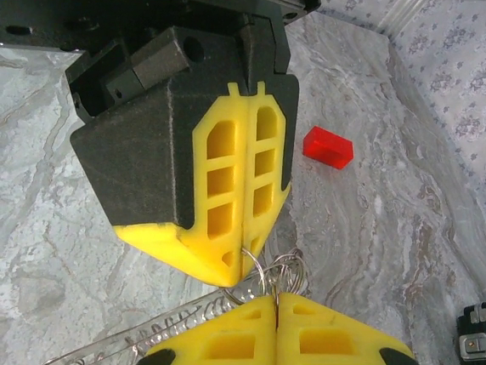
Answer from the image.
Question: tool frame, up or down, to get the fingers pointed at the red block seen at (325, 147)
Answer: You'd move down.

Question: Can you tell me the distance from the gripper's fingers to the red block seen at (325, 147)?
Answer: Something like 13.4 inches.

